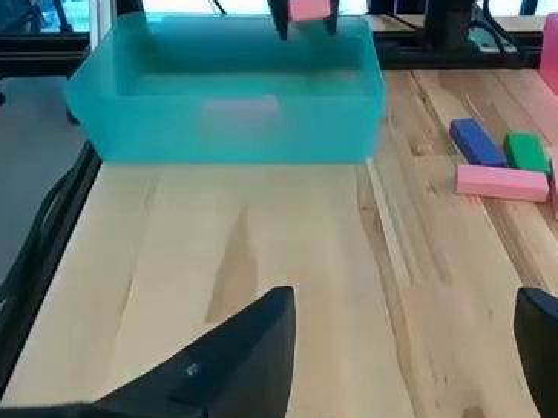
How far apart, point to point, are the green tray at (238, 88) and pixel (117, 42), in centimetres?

The distance is about 12.0 centimetres.

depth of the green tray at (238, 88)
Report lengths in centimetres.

55.0 centimetres, roughly.

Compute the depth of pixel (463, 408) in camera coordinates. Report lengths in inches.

Estimated at 10.1 inches.

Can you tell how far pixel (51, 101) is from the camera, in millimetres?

Around 2360 millimetres.

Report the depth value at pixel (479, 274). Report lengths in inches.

Roughly 13.0 inches from the viewpoint.

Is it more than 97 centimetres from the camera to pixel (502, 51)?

No

